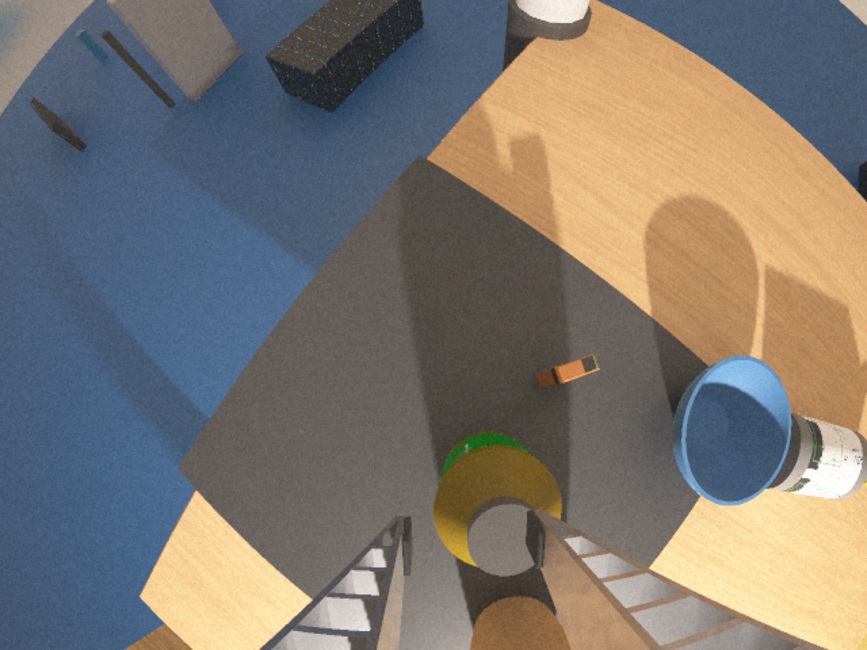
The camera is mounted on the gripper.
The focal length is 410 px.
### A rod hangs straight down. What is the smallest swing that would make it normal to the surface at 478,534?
Around 1 deg.

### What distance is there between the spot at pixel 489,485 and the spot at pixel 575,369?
Around 0.086 m.

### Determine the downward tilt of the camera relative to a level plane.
Around 79 deg.

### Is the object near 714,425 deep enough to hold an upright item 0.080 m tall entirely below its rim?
Nope.

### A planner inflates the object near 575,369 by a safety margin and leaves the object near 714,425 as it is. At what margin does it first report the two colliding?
Around 0.070 m.

